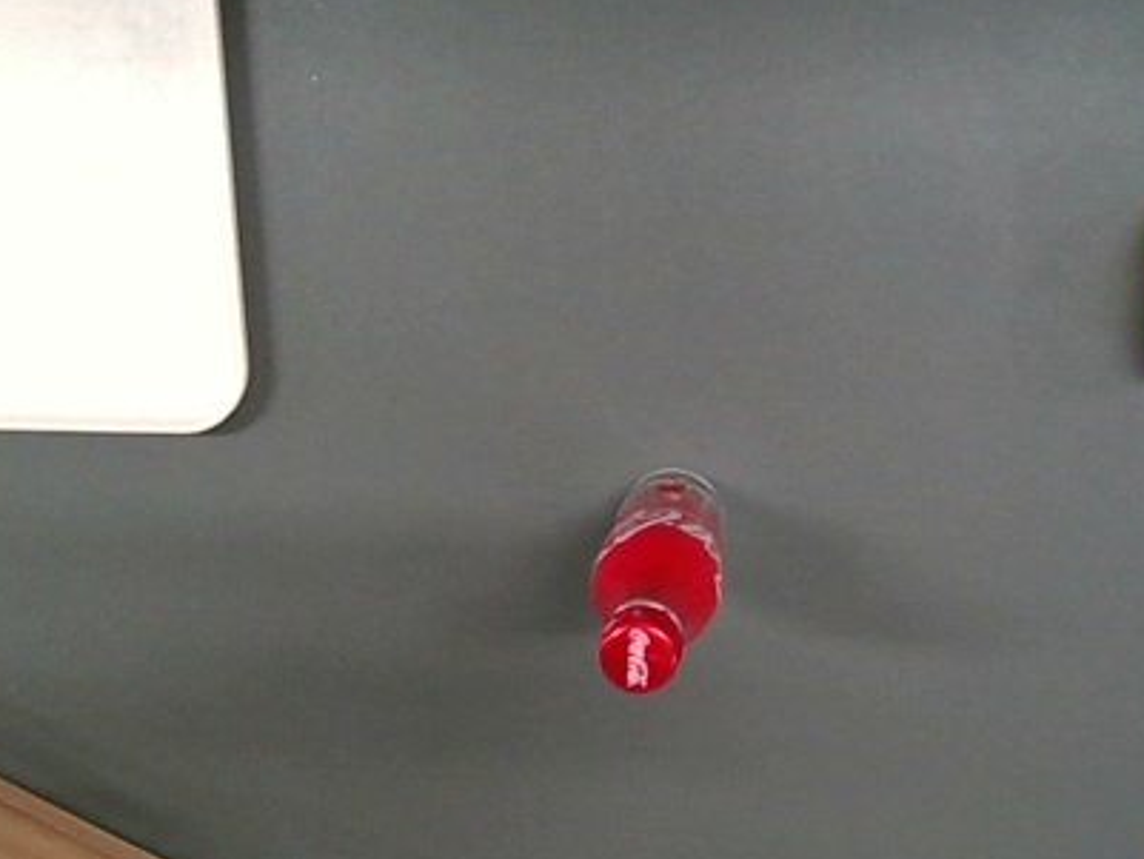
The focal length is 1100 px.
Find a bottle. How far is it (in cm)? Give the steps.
Position in the image: (660, 555)
Opposite edges: (594, 582), (720, 582)
Size in pixels = 720 - 594 = 126 px
Real size ≈ 5.0 cm
Distance = focal length · real size / size in pixels = 1100 · 5.0 / 126 = 43.7 cm
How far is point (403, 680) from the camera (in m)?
0.586
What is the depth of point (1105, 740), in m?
0.574
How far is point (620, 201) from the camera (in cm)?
52.0
